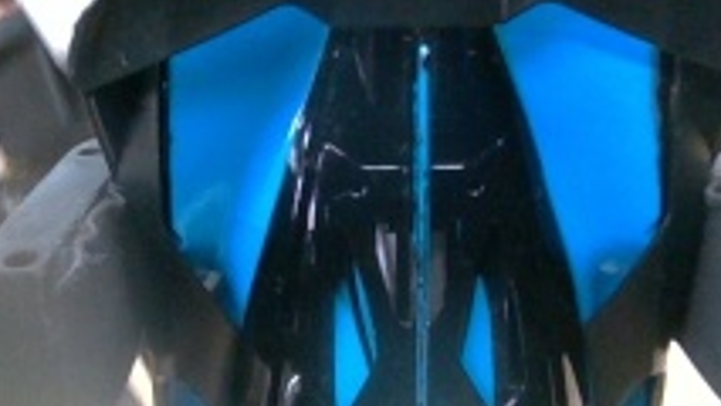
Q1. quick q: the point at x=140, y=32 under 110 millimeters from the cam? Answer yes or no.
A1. Yes.

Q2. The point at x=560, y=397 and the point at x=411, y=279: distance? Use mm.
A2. 20

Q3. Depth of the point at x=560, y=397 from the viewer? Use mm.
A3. 80

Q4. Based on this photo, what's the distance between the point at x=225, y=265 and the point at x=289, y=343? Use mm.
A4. 11

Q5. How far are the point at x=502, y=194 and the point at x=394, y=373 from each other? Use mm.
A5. 22

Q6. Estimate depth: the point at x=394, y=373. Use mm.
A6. 79

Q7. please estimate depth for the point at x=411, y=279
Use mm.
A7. 77

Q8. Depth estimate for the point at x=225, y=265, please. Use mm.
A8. 76

